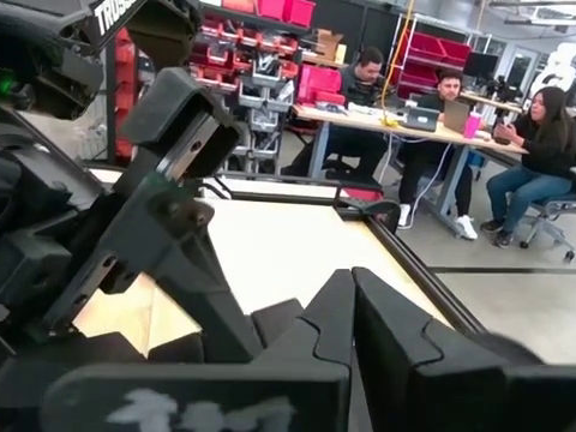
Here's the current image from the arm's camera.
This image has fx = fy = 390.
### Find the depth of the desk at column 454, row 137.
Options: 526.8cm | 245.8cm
245.8cm

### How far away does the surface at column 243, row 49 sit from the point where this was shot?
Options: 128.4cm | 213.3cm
213.3cm

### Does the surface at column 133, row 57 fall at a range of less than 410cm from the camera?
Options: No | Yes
Yes

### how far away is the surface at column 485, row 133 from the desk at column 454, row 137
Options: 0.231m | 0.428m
0.428m

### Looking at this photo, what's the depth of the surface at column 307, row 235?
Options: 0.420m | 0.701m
0.701m

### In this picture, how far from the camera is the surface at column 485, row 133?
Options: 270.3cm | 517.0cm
270.3cm

